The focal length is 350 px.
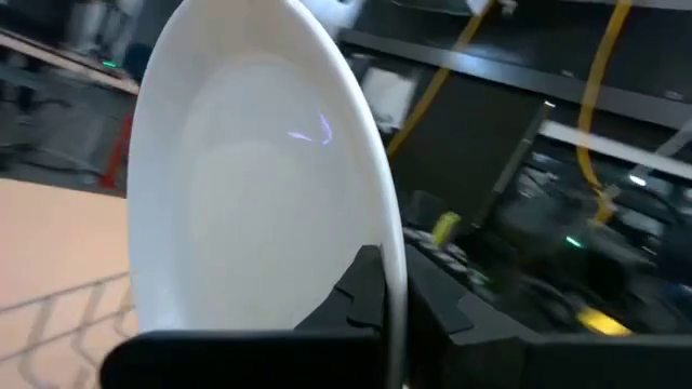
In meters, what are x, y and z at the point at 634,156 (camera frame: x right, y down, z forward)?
(1.913, -0.280, 2.322)

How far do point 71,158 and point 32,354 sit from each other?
288.3 centimetres

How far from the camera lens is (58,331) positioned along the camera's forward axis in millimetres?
550

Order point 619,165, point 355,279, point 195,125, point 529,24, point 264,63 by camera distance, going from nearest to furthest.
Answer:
point 355,279, point 264,63, point 195,125, point 619,165, point 529,24

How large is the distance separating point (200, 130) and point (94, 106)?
336.9 cm

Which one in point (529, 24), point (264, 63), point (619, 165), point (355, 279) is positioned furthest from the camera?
point (529, 24)

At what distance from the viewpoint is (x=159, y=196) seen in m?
0.20

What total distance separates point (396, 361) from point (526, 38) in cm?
355.2

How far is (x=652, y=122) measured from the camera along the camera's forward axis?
2.30 metres

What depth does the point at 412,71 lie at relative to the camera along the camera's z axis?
3641 mm

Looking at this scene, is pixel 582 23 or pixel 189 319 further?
pixel 582 23

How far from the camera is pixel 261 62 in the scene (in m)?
0.14

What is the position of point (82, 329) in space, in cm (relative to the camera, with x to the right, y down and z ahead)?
(-44.3, 21.8, 57.5)

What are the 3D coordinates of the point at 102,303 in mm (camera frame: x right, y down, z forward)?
(-459, 196, 644)

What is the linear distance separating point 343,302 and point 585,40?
3406 millimetres

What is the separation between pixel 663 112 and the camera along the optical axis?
227.5cm

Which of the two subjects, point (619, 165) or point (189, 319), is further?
point (619, 165)

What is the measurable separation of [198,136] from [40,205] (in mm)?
942

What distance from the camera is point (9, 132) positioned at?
2.49 m

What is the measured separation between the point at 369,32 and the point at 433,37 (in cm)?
85.5

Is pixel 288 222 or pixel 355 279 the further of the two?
pixel 288 222

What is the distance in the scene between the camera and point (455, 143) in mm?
3185

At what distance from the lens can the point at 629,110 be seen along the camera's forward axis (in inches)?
94.06
